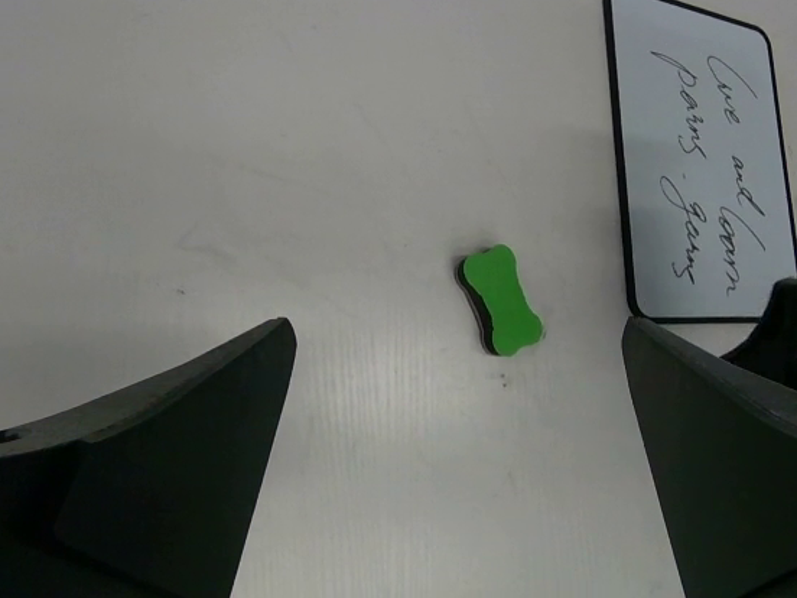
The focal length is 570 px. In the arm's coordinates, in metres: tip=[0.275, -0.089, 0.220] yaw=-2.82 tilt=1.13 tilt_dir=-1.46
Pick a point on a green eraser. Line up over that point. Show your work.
Green eraser: at (485, 273)
Going straight down, the gripper lands at: (319, 357)
Offset right in the image ≈ 0.105 m
Offset up in the image ≈ 0.056 m
Image right, in the arm's axes = (cos(yaw), sin(yaw)) = (cos(-2.82), sin(-2.82)) = (-0.949, -0.316)
Image up, in the arm's axes = (-sin(yaw), cos(yaw)) = (0.316, -0.949)
Move = offset right · image right + offset up · image up = 0.105 · (-0.949, -0.316) + 0.056 · (0.316, -0.949) = (-0.082, -0.086) m
Goal = tip + move = (0.275, -0.089) + (-0.082, -0.086) = (0.193, -0.175) m
Length of the move = √((-0.082)² + (-0.086)²) = 0.119 m
Lined up before the move (within 0.02 m)? 0.119 ≥ 0.02, so no
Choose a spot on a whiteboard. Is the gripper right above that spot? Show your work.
Whiteboard: at (698, 136)
Going straight down, the gripper lands at: (319, 357)
Offset right in the image ≈ 0.324 m
Offset up in the image ≈ 0.198 m
Image right, in the arm's axes = (cos(yaw), sin(yaw)) = (cos(-2.82), sin(-2.82)) = (-0.949, -0.316)
Image up, in the arm's axes = (-sin(yaw), cos(yaw)) = (0.316, -0.949)
Move = offset right · image right + offset up · image up = 0.324 · (-0.949, -0.316) + 0.198 · (0.316, -0.949) = (-0.245, -0.290) m
Goal = tip + move = (0.275, -0.089) + (-0.245, -0.290) = (0.030, -0.379) m
Length of the move = √((-0.245)² + (-0.290)²) = 0.380 m
Lined up (within 0.02 m)? 0.380 ≥ 0.02, so no
